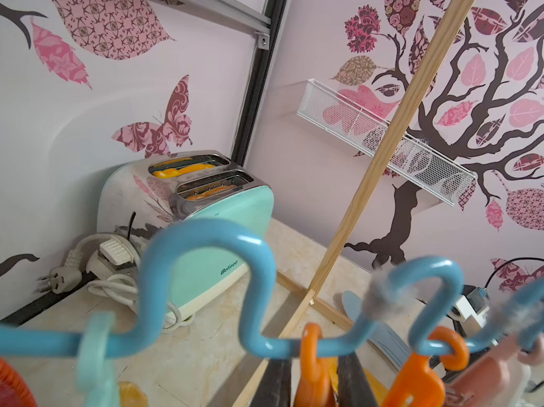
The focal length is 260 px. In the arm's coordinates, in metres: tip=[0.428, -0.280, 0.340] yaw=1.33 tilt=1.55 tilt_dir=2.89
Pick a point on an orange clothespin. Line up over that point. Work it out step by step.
Orange clothespin: pixel (315, 401)
Where the gripper would land: (309, 364)
Gap right in the picture ≈ -0.002 m
Gap up in the picture ≈ -0.017 m
Picture right, in the arm's axes = (cos(yaw), sin(yaw)) = (cos(1.33), sin(1.33)) = (0.238, 0.971)
Picture up, in the arm's axes = (-sin(yaw), cos(yaw)) = (-0.971, 0.238)
Move = gap right * picture right + gap up * picture up = -0.002 * (0.238, 0.971) + (-0.017) * (-0.971, 0.238) = (0.016, -0.006) m
Goal = tip + move = (0.428, -0.280) + (0.016, -0.006) = (0.444, -0.286) m
Distance to move = sqrt(0.016^2 + (-0.006)^2) = 0.017 m
Lined up to begin with (within 0.02 m)? 0.017 < 0.02, so yes
